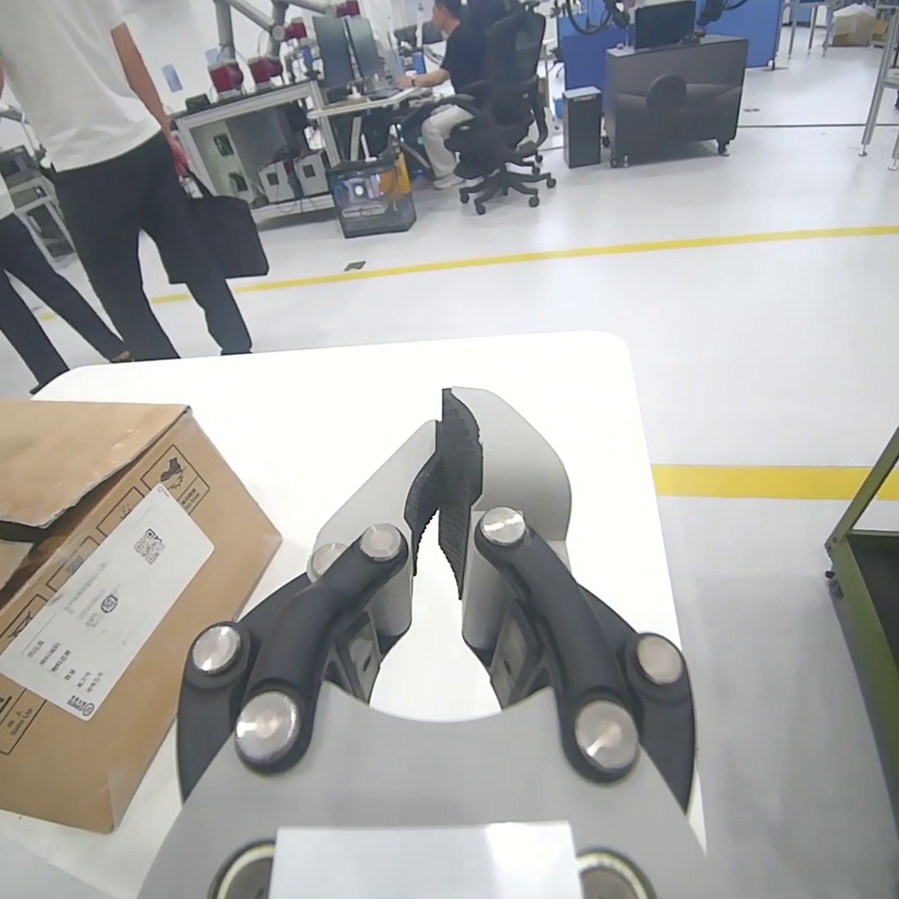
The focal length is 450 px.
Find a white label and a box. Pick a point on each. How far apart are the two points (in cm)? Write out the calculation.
White label: at (79, 645), depth ≈ 25.5 cm
Box: at (109, 528), depth ≈ 27.2 cm
Offset across the image ≈ 6.7 cm
Depth offset = 27.2 - 25.5 = 1.7 cm
Straight-line distance = sqrt(offset across the image^2 + depth offset^2) = sqrt(6.7^2 + 1.7^2) = 6.9 cm
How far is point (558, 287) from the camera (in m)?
1.997
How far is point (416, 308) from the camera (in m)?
2.077
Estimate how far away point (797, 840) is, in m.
0.600
